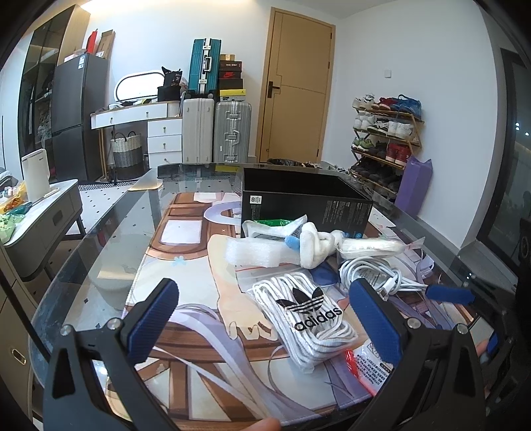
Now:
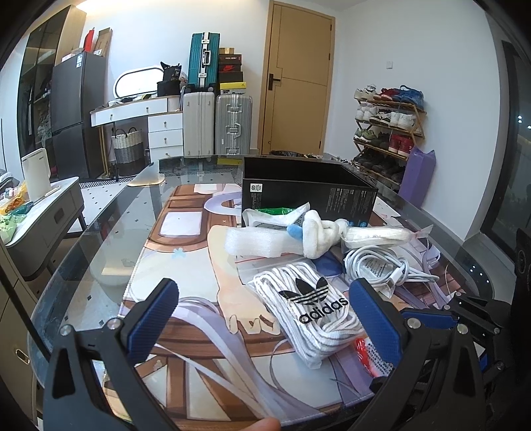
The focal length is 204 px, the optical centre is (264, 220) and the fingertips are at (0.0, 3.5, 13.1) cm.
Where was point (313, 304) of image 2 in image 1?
[308, 313]
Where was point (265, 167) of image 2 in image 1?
[265, 179]
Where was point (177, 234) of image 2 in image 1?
[177, 242]
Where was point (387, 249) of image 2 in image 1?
[381, 260]
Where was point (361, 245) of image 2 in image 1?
[355, 256]
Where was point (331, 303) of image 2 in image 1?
[325, 312]
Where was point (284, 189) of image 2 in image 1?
[283, 201]
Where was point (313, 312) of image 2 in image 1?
[307, 320]
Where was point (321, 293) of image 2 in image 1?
[316, 303]
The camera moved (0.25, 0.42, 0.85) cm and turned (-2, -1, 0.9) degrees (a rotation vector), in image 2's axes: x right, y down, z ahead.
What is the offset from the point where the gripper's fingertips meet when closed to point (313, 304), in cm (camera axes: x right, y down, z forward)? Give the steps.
In image 1: (308, 313)
Lens distortion: small
Corrected for the turn = (308, 313) rotated by (2, 1, -0.9) degrees = (312, 304)
Disparity in x = 312 - 313 = -1 px, too small to triangulate
Estimated depth: about 14.0 cm
Right of the camera: about 3.7 cm
Down from the camera: about 6.2 cm
From the fingertips = (right, down, depth) - fingertips = (3.7, 6.2, 14.0) - (0.0, 3.5, 13.1) = (3.7, 2.7, 0.9) cm
Is that point where the fingertips would close? no
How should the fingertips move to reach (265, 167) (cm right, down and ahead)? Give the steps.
In image 1: (265, 179)
Lens distortion: small
Corrected for the turn = (265, 179) rotated by (2, 1, -0.9) degrees = (268, 171)
Disparity in y = 171 - 167 = 4 px, too small to triangulate
Estimated depth: about 30.8 cm
Right of the camera: about 0.2 cm
Down from the camera: about -8.2 cm
From the fingertips = (right, down, depth) - fingertips = (0.2, -8.2, 30.8) - (0.0, 3.5, 13.1) = (0.2, -11.7, 17.7) cm
Is that point where the fingertips would close? no
